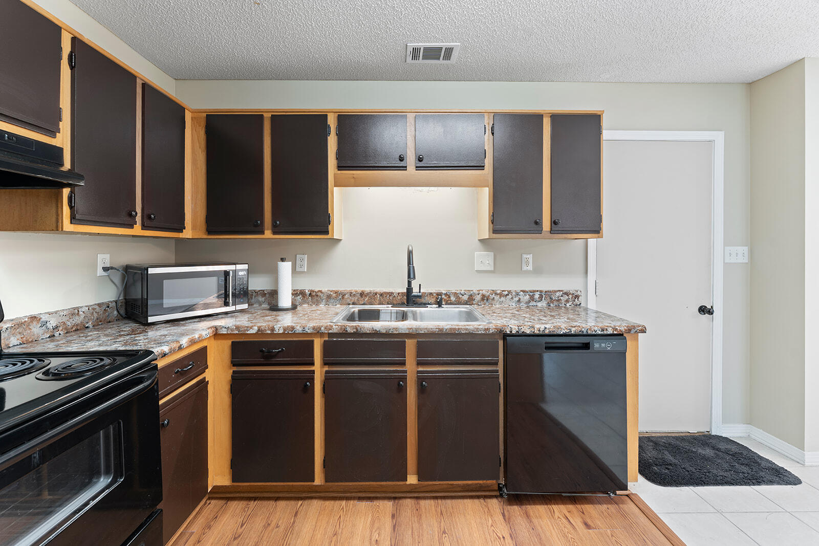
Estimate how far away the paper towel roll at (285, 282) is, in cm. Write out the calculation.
Opposite edges: (284, 258), (284, 307)
Physical size ≈ 30.8 cm
Size in pixels = 307 - 258 = 49 px
Focal length ≈ 320 px
Distance from the camera = focal length × physical size / size in pixels = 320 × 30.8 / 49 = 201.1 cm
